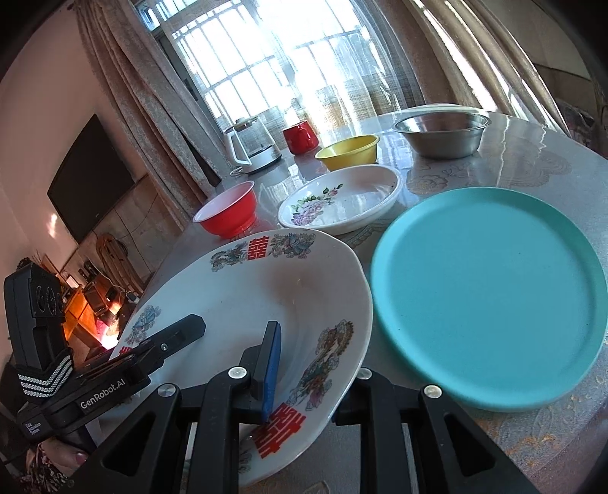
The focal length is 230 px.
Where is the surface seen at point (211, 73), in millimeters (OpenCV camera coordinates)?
(-516, -1124, 957)

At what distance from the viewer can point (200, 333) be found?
0.176 meters

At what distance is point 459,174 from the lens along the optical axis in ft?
0.759

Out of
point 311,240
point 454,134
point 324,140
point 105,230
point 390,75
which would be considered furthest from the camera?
point 105,230

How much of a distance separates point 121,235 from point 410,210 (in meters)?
1.832

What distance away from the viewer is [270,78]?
3.229 ft

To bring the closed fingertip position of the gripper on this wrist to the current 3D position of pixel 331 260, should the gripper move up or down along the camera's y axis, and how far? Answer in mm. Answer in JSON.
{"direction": "up", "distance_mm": 38}

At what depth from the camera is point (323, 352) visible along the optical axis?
0.102m

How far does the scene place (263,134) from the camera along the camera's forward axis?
2.127 ft

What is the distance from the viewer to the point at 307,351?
0.117 metres

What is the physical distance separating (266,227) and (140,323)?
21.0 cm

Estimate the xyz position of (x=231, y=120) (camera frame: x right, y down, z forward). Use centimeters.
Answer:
(-40.3, -85.9, 115.6)

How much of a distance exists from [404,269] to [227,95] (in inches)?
56.19

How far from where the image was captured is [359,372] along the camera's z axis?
0.257 feet

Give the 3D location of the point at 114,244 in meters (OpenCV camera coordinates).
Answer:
(-1.406, -0.143, 1.355)

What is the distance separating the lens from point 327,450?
95mm

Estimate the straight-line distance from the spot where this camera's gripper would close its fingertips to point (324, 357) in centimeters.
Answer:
3.4

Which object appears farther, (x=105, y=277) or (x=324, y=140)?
(x=105, y=277)

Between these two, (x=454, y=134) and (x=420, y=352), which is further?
(x=454, y=134)

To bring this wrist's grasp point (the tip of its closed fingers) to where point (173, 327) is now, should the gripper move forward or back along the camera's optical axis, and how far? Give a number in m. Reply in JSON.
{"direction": "forward", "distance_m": 0.024}

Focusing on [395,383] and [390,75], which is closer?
[395,383]

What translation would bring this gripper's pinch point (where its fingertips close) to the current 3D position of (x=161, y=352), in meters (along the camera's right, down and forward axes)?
(-0.095, 0.024, 0.000)

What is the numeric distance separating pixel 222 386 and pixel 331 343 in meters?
0.051

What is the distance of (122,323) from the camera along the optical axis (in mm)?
1285

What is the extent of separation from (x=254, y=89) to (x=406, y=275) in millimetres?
1377

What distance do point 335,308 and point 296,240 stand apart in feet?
0.246

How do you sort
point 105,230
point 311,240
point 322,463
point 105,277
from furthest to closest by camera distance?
point 105,277 > point 105,230 > point 311,240 > point 322,463
